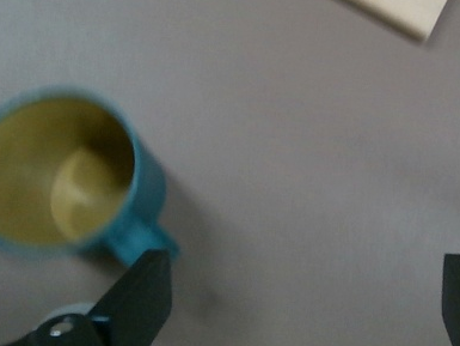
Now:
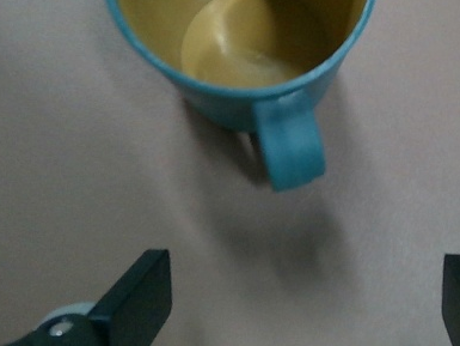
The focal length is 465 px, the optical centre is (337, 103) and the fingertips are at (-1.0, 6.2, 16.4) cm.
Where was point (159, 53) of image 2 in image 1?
[35, 237]
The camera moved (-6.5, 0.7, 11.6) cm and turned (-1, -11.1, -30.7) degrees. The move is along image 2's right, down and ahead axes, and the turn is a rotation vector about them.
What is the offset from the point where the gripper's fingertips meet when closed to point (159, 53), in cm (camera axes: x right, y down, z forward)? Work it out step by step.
In image 1: (35, 237)
Lens distortion: small, but the point shifts too little to triangulate reliably
Depth by eye: about 16.8 cm
Right of the camera = (x - centre x) * depth / focal length = (159 - 337) * 16.8 / 465 = -6.4 cm
Down from the camera = (y - centre y) * depth / focal length = (53 - 103) * 16.8 / 465 = -1.8 cm
From the fingertips = (right, down, depth) - fingertips = (-6.4, -1.8, 16.8) - (-1.0, 6.2, 16.4) = (-5.4, -8.0, 0.4) cm
Between the fingers? no
